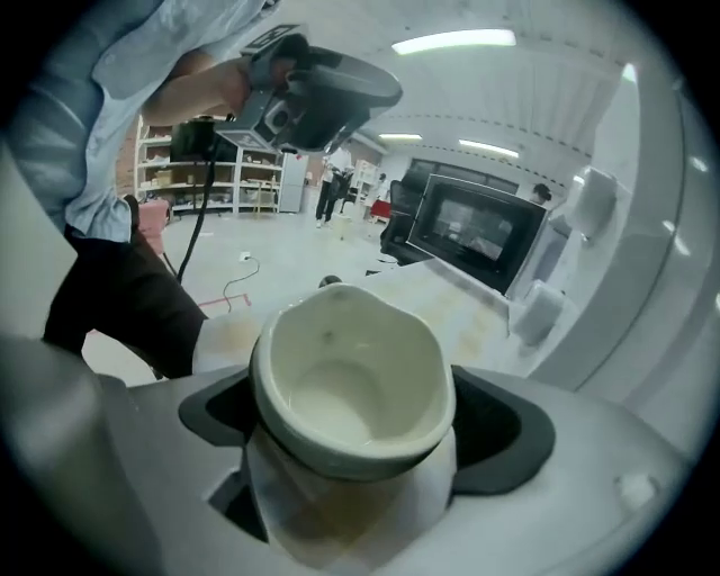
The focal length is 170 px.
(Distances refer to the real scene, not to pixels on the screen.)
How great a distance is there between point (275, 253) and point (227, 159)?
3307 mm

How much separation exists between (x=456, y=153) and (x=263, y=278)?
5.69 m

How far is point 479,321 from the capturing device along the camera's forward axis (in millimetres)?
256

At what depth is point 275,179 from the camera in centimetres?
364.0

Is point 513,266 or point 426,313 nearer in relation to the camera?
point 426,313

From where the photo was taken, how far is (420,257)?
54.46 inches

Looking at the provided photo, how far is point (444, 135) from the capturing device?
9.908 ft

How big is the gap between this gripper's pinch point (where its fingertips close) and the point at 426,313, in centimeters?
17.5

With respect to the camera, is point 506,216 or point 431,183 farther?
point 431,183

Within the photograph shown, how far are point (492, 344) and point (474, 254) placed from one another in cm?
29.0

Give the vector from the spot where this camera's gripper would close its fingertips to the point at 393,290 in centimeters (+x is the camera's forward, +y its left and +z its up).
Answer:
(17.0, -6.4, 4.3)

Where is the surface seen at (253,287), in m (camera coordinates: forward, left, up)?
(1.329, 0.910, -0.025)

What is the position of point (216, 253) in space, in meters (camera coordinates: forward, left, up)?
(1.635, 1.677, 0.365)

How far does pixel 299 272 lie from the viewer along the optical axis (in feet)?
5.57

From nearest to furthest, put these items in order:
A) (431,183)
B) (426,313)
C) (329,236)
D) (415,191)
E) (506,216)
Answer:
1. (426,313)
2. (506,216)
3. (431,183)
4. (415,191)
5. (329,236)

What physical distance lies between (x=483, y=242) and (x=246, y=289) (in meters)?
1.57

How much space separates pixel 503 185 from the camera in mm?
3292

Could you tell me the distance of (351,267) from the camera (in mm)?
2071

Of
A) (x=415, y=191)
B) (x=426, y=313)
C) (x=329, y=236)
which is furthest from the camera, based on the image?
(x=329, y=236)

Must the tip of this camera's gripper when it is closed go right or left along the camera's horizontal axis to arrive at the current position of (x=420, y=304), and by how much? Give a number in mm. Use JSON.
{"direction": "right", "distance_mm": 105}

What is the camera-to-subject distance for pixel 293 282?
1525mm

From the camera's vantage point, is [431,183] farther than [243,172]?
No

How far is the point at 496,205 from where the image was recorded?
0.34 metres

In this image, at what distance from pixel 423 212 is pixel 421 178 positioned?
119.0 centimetres

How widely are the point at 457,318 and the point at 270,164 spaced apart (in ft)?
16.31

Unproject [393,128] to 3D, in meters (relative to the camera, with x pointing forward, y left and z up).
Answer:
(3.424, -0.892, 4.047)
